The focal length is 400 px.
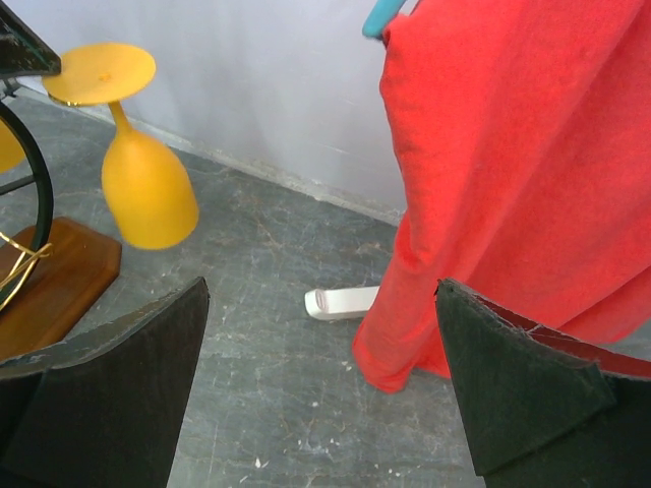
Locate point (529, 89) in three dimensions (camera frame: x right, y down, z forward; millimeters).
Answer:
(88, -67, 170)

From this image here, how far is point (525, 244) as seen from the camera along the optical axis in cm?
26.0

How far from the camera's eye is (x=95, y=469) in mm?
79

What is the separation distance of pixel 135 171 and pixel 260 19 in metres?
0.199

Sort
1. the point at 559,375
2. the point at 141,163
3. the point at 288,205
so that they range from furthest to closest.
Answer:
the point at 288,205 → the point at 141,163 → the point at 559,375

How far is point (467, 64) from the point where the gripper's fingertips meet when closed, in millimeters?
107

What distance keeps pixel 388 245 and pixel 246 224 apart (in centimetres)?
18.9

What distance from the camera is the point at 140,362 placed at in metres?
0.095

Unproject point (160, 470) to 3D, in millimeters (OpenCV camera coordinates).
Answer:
(-45, 61, 106)

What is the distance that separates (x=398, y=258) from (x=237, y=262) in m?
0.294

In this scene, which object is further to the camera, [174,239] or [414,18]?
[174,239]

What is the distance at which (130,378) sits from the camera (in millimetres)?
90

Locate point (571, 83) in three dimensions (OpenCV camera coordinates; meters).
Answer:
(0.106, -0.070, 0.169)

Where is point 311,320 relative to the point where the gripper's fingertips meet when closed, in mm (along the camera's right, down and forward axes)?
(-14, 70, 306)

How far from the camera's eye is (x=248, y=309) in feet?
1.497

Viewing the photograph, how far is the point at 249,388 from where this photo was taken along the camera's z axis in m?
0.406

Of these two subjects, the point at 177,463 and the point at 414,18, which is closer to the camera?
the point at 414,18

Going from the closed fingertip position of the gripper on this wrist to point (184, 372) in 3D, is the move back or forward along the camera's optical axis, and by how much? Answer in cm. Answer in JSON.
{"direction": "back", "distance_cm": 2.5}

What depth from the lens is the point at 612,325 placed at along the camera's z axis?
0.347 m

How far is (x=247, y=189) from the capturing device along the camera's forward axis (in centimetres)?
56.0

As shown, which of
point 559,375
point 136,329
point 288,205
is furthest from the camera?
point 288,205

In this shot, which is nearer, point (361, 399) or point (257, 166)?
point (361, 399)

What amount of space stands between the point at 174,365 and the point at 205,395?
0.314 meters

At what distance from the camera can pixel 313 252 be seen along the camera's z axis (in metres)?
0.509

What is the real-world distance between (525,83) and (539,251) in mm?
134

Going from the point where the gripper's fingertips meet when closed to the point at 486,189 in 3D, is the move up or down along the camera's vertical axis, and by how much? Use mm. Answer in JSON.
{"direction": "up", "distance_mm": 46}

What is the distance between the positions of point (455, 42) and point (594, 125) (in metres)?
0.092
